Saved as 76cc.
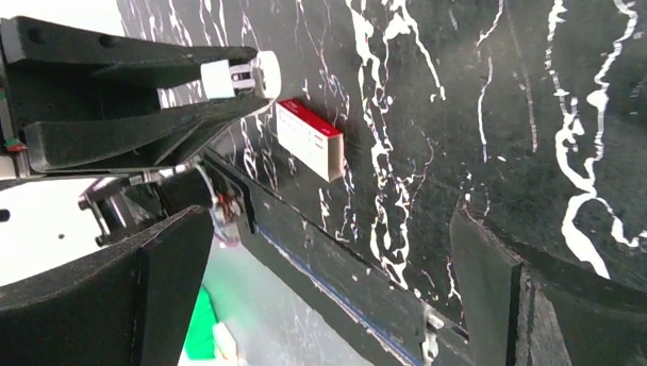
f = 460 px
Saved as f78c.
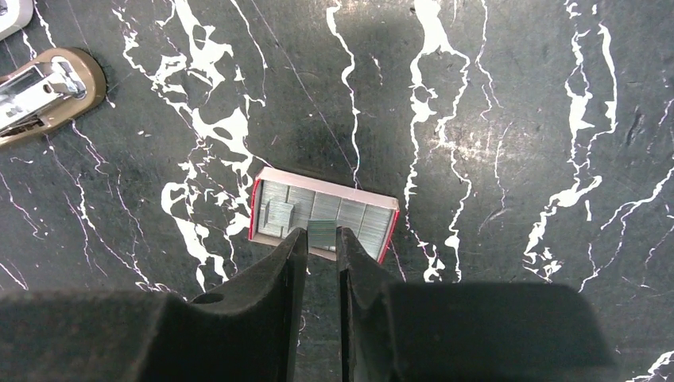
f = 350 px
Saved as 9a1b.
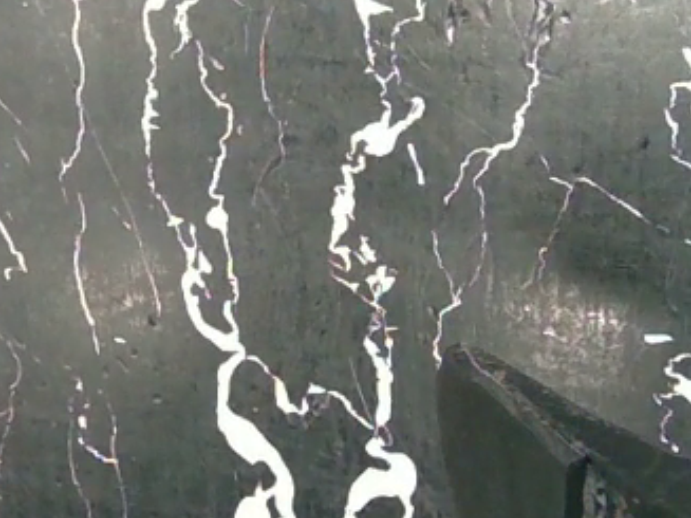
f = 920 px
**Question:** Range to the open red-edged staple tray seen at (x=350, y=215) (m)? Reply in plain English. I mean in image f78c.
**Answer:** Roughly 0.173 meters.

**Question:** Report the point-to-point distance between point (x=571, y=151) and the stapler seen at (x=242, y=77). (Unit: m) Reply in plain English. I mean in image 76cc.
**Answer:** Best guess: 0.175 meters.

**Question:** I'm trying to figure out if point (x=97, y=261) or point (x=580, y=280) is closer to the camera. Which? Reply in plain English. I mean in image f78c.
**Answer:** Point (x=580, y=280) is nearer the lens.

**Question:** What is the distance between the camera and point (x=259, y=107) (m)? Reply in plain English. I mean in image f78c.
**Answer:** 0.159 meters.

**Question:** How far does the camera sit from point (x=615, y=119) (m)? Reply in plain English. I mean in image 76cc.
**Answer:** 0.170 meters, roughly.

